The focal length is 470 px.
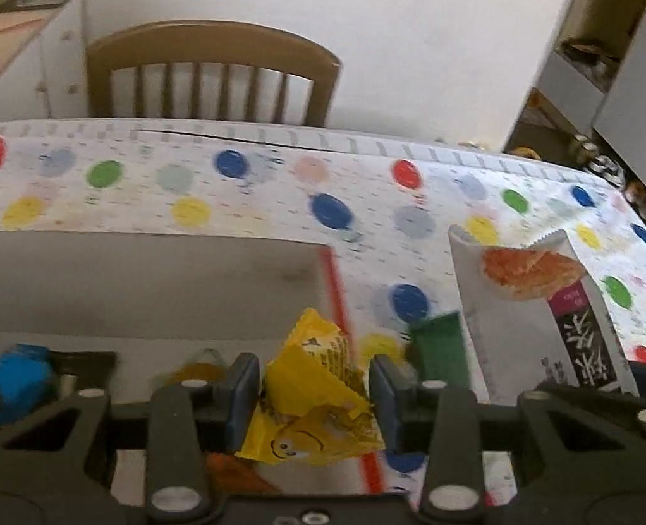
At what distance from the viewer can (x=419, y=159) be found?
1.914 ft

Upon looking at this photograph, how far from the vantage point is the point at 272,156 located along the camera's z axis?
524mm

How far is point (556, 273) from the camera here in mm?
145

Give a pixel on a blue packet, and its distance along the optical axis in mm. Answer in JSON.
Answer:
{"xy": [11, 380], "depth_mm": 230}

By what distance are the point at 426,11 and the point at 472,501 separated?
1225 millimetres

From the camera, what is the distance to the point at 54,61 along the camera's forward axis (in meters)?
0.760

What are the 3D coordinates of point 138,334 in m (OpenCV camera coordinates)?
(-0.137, 0.054, 0.331)

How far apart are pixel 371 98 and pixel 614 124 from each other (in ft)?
5.724

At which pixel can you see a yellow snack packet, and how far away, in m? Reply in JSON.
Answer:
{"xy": [311, 399], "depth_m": 0.132}

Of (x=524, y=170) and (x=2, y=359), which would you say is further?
(x=524, y=170)

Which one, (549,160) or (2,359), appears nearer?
(2,359)

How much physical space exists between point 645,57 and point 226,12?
212.5 centimetres

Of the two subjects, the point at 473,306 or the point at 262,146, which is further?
the point at 262,146

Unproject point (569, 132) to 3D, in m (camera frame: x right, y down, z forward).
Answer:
(1.477, -0.774, 2.482)

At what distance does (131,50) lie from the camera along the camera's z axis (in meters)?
0.685

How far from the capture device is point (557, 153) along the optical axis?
7.638 ft

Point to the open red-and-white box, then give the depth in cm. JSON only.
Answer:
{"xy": [125, 279], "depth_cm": 29.2}

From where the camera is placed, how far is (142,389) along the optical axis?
0.308 m

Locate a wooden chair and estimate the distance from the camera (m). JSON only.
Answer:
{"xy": [212, 43], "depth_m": 0.728}

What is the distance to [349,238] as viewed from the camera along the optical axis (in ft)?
1.508

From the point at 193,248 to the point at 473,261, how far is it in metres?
0.178
